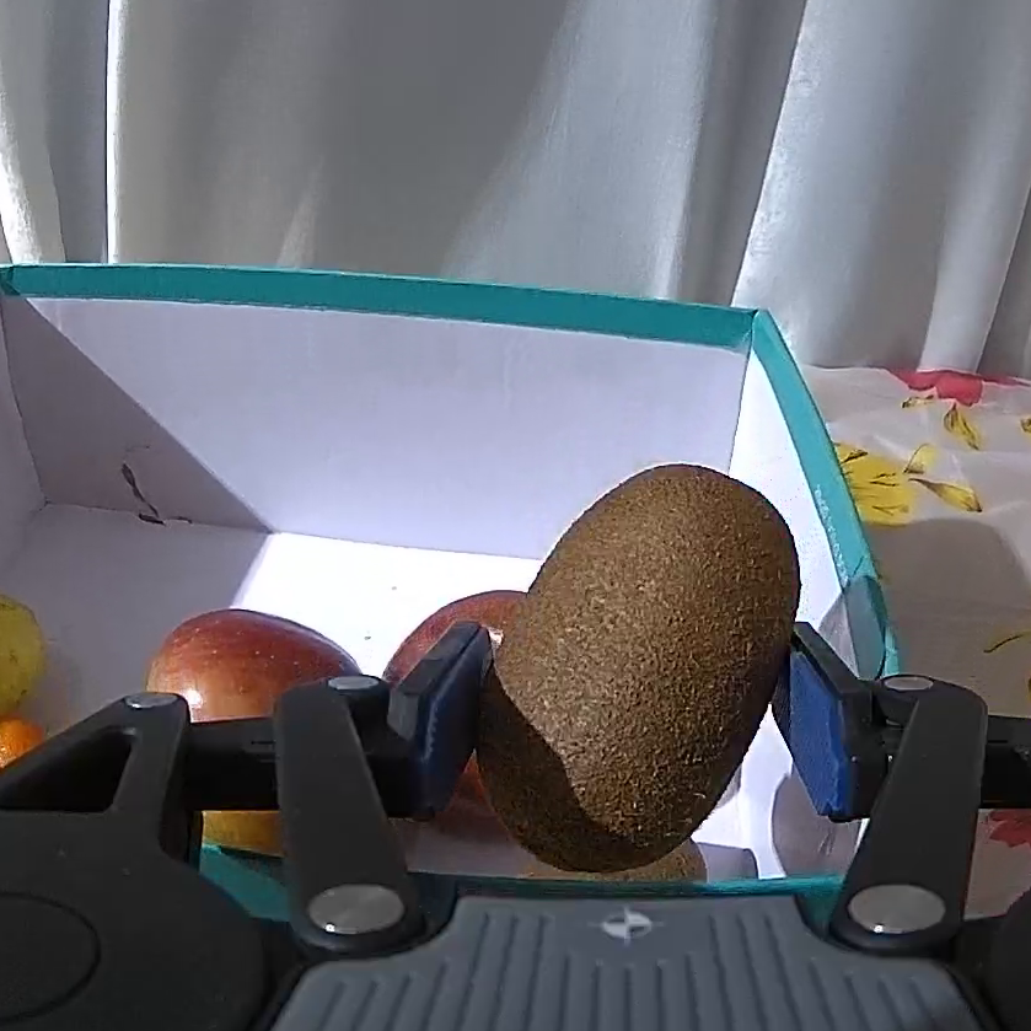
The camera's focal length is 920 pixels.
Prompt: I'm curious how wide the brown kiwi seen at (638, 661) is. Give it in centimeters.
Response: About 3.7 cm.

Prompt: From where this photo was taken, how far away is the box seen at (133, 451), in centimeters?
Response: Somewhere near 32.0 cm.

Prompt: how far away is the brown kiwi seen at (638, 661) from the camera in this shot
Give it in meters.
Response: 0.115 m, roughly.

